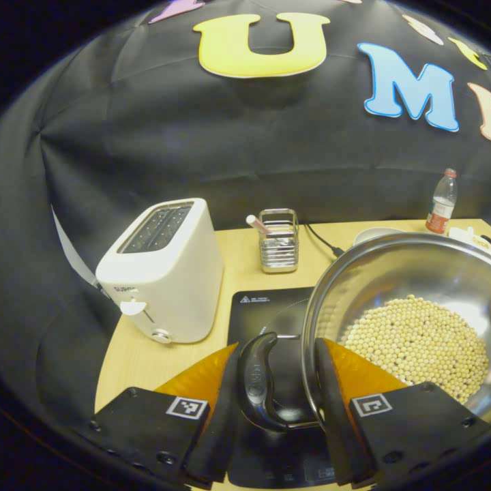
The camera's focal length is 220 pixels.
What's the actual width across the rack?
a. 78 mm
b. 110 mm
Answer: a
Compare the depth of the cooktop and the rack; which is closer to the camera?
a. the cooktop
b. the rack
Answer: a
